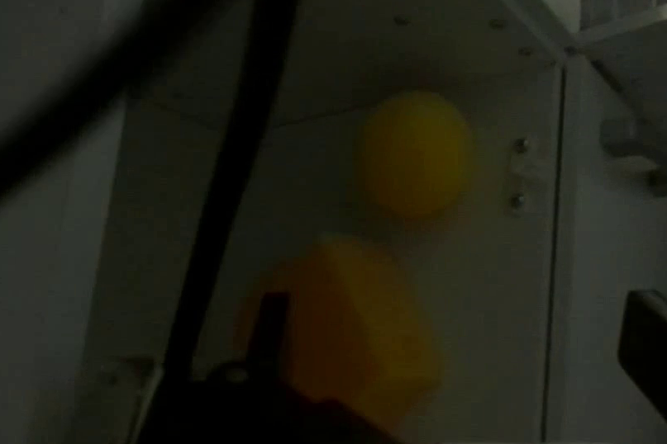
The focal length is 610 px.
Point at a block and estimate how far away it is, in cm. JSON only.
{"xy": [393, 342], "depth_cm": 31.9}
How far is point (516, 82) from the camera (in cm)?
33.7
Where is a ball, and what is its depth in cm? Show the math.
Location: (417, 155)
Opposite edges: (414, 91), (414, 221)
Span in the image = 221 - 91 = 130 px
Actual span: about 7.3 cm
Depth = focal length * actual span / span in the image = 610 * 7.3 / 130 = 34.3 cm
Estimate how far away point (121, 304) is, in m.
0.41
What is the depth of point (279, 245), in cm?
43.6
